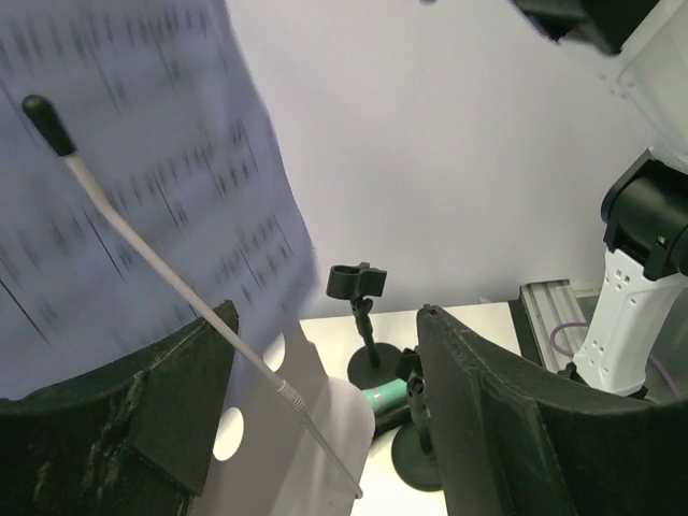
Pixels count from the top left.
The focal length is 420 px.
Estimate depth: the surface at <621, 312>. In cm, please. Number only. 41.3
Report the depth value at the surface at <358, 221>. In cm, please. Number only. 76.5
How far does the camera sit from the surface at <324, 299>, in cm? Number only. 90.3
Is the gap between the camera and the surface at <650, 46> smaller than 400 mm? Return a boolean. true
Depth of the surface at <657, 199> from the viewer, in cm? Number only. 35.0
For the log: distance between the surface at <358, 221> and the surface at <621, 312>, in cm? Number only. 45.0
